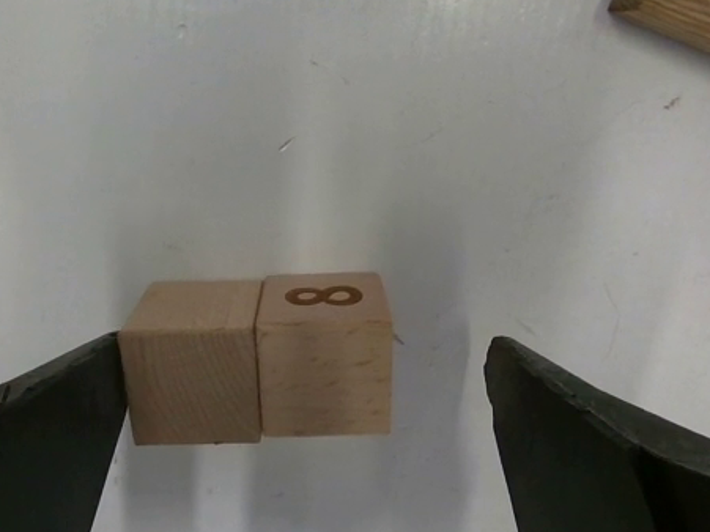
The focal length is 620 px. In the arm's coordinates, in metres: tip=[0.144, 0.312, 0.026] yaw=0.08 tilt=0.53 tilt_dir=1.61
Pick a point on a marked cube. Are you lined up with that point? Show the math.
Marked cube: at (325, 326)
Going straight down, the gripper lands at: (307, 348)
Offset right in the image ≈ 0.004 m
Offset up in the image ≈ 0.013 m
Image right, in the arm's axes = (cos(yaw), sin(yaw)) = (cos(0.08), sin(0.08)) = (0.997, 0.080)
Image up, in the arm's axes = (-sin(yaw), cos(yaw)) = (-0.080, 0.997)
Move = offset right · image right + offset up · image up = 0.004 · (0.997, 0.080) + 0.013 · (-0.080, 0.997) = (0.003, 0.013) m
Goal = tip + move = (0.144, 0.312) + (0.003, 0.013) = (0.147, 0.325) m
Length of the move = √(0.003² + 0.013²) = 0.013 m
Lined up (within 0.02 m)? 0.013 < 0.02, so yes
